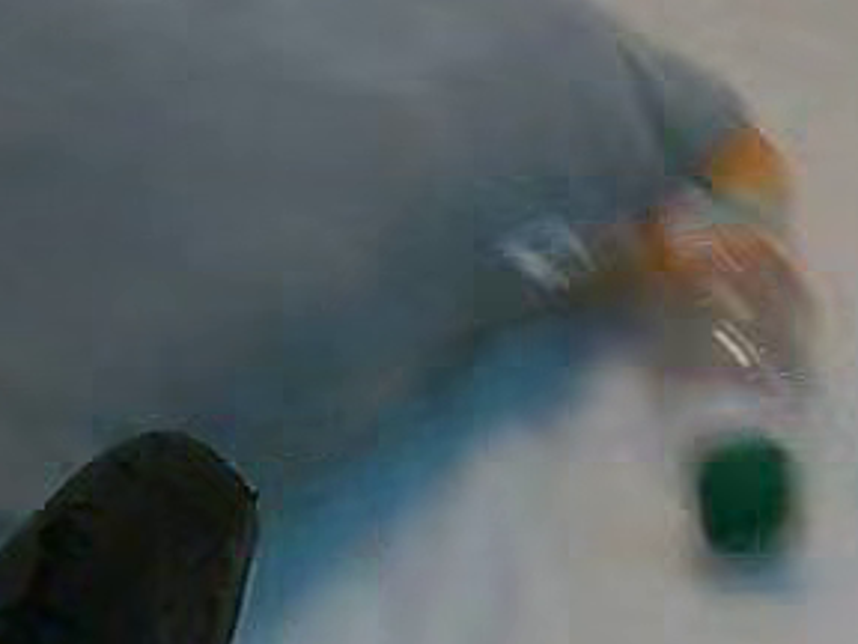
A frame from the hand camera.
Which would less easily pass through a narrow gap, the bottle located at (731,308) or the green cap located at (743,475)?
the bottle

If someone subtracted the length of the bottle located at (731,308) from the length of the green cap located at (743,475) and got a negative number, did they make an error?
no

